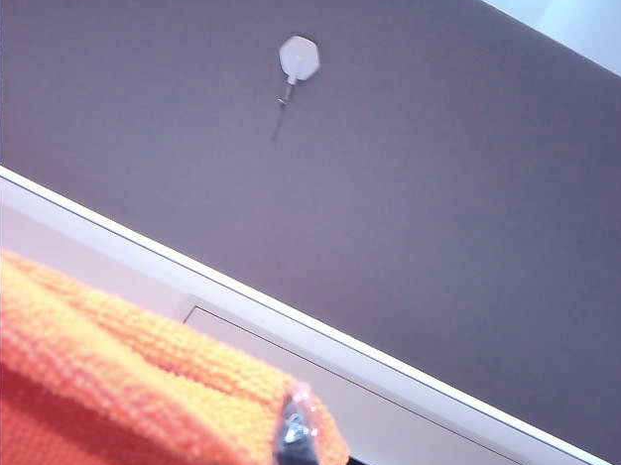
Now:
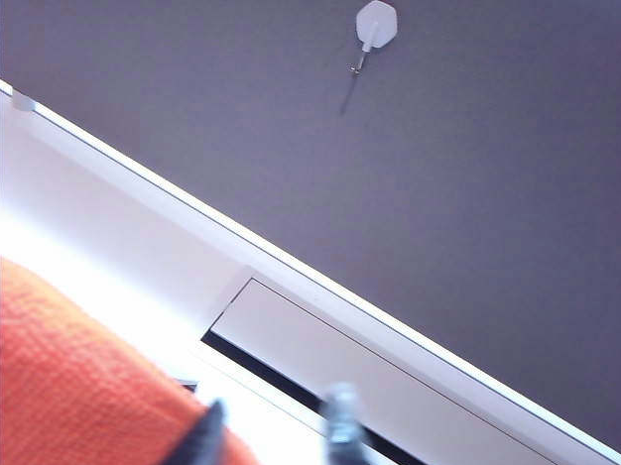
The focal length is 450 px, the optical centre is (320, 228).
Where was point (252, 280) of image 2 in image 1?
[196, 308]
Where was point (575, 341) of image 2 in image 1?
[502, 336]
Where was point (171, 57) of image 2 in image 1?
[95, 91]
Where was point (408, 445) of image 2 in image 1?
[360, 453]
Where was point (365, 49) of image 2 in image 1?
[290, 81]
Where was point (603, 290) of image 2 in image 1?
[521, 289]
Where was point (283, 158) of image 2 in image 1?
[218, 186]
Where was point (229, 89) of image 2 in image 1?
[159, 122]
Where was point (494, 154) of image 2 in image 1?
[416, 173]
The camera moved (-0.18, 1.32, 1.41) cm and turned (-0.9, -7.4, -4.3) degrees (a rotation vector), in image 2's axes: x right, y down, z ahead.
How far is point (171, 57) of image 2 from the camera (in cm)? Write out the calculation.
Match in image 1: (95, 91)
Lens distortion: small
Without the rotation = (95, 91) rotated by (0.9, 7.4, 4.3) degrees = (173, 77)
Parallax in y = 77 - 57 = 20 px
Pixels from centre = 77 - 228 = -151 px
Depth = (focal length × move down - pixels from centre × move ahead) / parallax = (450 × 1.32 - (-151) × 1.41) / 20 = (594 - (-212.91)) / 20 = 806.91 / 20 = 40.3 cm
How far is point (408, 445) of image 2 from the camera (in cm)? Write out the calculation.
Match in image 1: (360, 453)
Lens distortion: small
Without the rotation = (360, 453) rotated by (0.9, 7.4, 4.3) degrees = (402, 453)
Parallax in y = 453 - 445 = 8 px, too small to triangulate
Depth ≈ 37.6 cm
